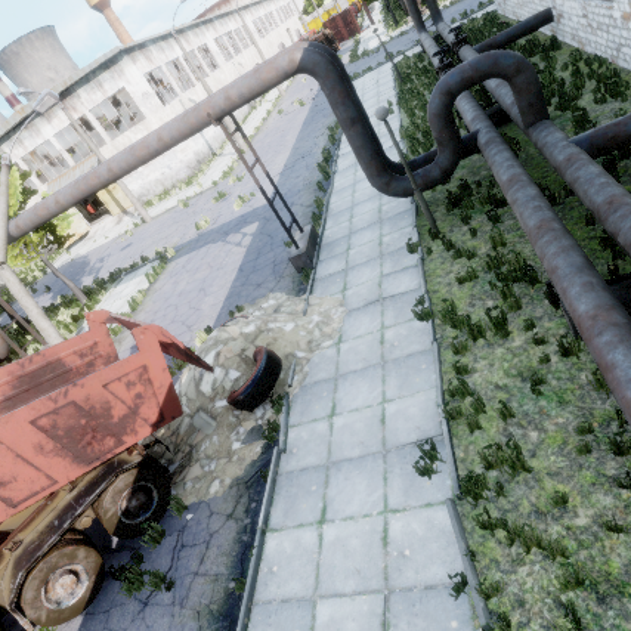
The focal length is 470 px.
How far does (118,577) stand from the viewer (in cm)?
816

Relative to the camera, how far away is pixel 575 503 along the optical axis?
590cm

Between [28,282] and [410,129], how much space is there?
103 feet

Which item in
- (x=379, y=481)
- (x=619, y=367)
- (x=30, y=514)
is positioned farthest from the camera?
(x=30, y=514)

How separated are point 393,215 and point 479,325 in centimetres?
641

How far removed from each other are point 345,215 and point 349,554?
1105 cm

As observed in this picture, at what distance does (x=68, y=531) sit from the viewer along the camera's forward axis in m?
8.35

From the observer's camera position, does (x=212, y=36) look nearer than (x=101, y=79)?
No

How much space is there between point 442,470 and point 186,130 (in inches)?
385

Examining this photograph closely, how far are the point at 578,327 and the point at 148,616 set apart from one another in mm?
7566

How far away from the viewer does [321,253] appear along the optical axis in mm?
14272

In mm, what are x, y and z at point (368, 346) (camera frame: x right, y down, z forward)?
(1066, 589, 9873)

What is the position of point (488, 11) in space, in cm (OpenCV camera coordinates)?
(1077, -1912, 2871)

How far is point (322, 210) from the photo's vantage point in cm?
1677

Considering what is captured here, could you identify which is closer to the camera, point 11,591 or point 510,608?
point 510,608

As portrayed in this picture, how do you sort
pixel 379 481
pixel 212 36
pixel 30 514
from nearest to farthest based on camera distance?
pixel 379 481
pixel 30 514
pixel 212 36

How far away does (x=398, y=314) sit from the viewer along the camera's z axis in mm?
10200

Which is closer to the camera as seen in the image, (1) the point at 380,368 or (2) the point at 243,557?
(2) the point at 243,557

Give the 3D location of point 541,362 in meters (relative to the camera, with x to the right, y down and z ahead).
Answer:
(3.42, 0.68, 7.52)

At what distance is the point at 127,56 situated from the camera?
1223 inches

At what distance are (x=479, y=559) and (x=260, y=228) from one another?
14935 mm

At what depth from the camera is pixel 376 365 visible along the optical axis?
933 cm

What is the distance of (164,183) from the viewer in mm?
36281
